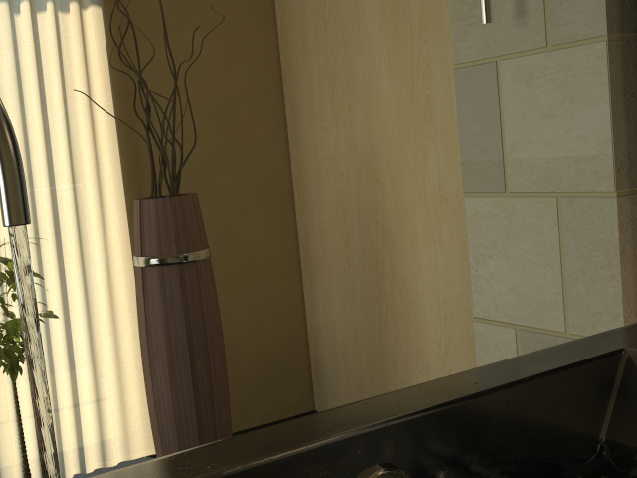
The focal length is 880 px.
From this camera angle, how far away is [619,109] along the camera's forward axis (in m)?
1.76

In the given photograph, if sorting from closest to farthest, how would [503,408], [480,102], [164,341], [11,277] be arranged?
[503,408] < [480,102] < [11,277] < [164,341]

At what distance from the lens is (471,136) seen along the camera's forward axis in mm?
2107

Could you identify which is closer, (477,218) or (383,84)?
(477,218)

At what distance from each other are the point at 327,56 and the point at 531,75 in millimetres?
1355

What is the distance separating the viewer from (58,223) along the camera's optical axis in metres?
2.99

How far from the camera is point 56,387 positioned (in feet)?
9.85

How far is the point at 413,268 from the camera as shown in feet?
9.55

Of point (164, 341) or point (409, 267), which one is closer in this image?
point (164, 341)

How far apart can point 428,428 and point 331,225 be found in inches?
88.5

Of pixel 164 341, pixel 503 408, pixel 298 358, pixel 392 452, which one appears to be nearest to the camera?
pixel 392 452

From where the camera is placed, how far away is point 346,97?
310 centimetres

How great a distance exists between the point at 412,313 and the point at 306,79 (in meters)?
0.99

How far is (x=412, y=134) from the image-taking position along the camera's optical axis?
282 cm

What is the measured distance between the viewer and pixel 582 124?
1.82 m

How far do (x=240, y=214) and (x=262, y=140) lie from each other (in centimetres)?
30

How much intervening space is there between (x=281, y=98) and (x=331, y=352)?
1014 mm

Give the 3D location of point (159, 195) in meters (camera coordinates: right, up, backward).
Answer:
(-0.45, 0.12, -2.48)

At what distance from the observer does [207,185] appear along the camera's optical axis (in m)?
3.32

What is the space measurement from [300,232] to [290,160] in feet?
0.94

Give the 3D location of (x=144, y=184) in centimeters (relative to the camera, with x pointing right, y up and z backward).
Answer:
(-63, 20, -319)

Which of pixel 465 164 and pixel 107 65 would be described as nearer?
pixel 465 164

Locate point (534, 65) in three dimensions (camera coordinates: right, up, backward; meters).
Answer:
(0.47, 0.37, -1.91)
